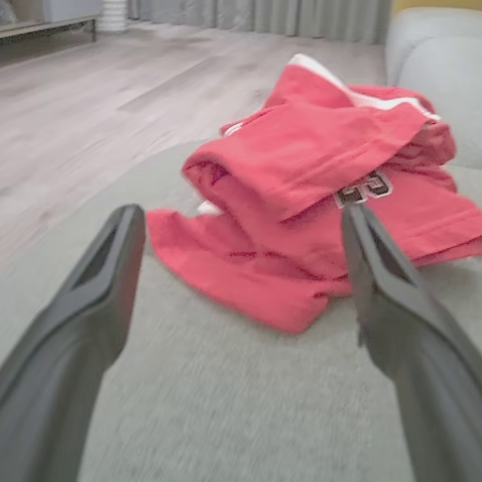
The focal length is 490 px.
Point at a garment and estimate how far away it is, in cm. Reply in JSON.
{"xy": [343, 145], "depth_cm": 27.9}
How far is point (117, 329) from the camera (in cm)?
8.4
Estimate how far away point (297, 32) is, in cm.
374.0
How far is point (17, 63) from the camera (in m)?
2.393
